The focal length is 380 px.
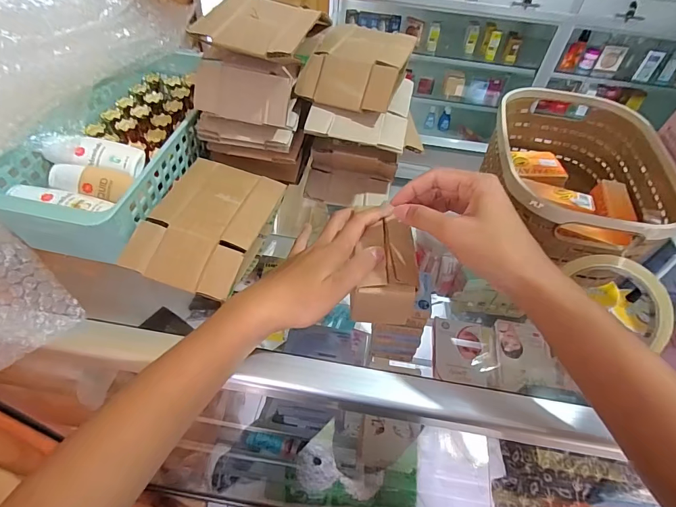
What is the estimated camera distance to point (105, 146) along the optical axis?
37.6cm

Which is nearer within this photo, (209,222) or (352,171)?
(209,222)

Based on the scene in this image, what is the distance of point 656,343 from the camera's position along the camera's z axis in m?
0.312

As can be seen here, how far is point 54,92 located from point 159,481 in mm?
1021

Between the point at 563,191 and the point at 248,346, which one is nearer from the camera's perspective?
the point at 248,346

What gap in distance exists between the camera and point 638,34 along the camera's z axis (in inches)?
55.40

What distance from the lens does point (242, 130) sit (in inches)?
15.82

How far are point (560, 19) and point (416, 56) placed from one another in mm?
546

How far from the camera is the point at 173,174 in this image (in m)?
0.394

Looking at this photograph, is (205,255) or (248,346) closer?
(248,346)

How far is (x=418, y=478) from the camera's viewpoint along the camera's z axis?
3.769ft

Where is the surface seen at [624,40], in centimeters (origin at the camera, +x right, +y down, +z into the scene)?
(113.2, -83.8, 149.8)

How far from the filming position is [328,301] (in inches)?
11.92

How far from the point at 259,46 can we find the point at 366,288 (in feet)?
0.771

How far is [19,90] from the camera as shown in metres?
0.386

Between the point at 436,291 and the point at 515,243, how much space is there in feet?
1.262

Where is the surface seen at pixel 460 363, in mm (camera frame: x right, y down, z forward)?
(177, 159, 551)

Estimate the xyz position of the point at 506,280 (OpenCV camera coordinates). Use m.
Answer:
(0.114, 0.018, 0.257)

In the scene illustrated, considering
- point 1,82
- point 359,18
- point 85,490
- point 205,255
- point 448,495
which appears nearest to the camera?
point 85,490

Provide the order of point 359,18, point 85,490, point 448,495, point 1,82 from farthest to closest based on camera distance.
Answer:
point 359,18 → point 448,495 → point 1,82 → point 85,490

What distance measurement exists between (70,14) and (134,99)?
0.141m

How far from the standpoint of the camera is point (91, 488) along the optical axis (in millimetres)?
233

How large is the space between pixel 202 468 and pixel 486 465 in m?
0.857
